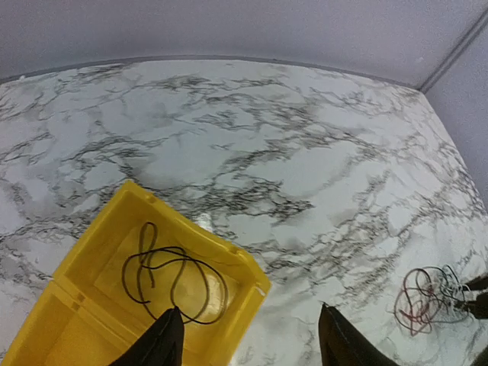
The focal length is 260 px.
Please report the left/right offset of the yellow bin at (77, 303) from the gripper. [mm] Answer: left: 144
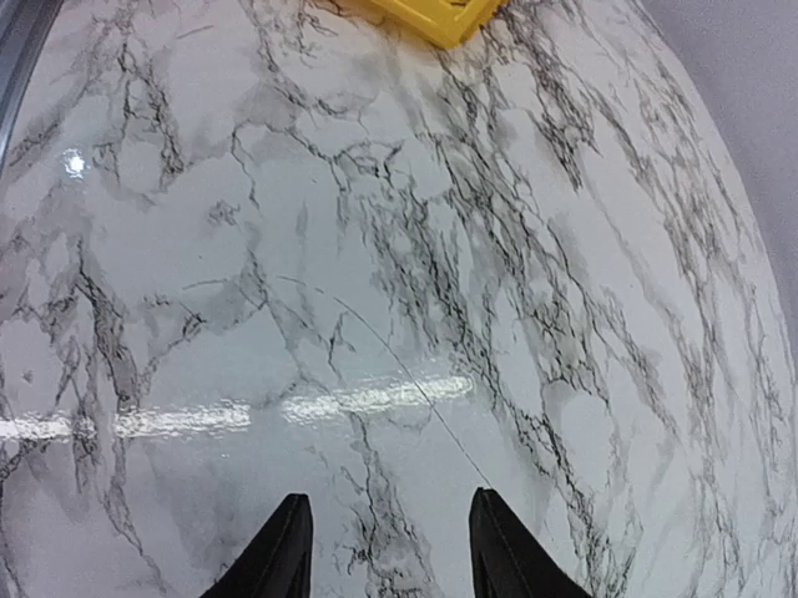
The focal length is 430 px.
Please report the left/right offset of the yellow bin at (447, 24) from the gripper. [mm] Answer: right: 39
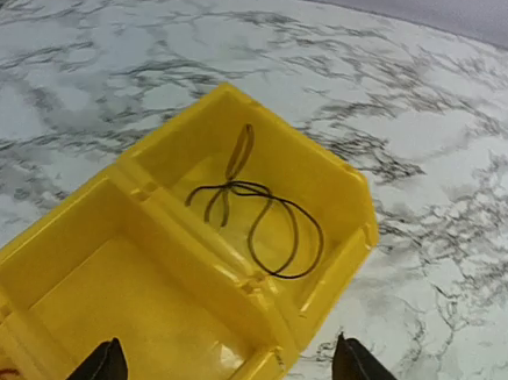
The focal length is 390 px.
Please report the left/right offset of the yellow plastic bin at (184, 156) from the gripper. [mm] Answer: left: 36
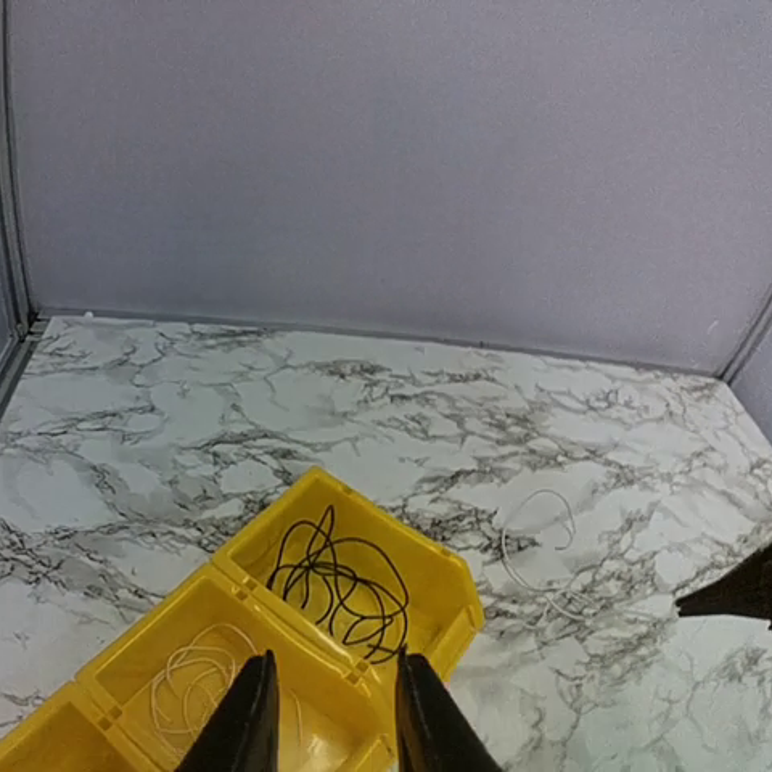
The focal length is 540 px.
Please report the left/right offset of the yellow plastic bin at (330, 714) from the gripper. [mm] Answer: left: 2
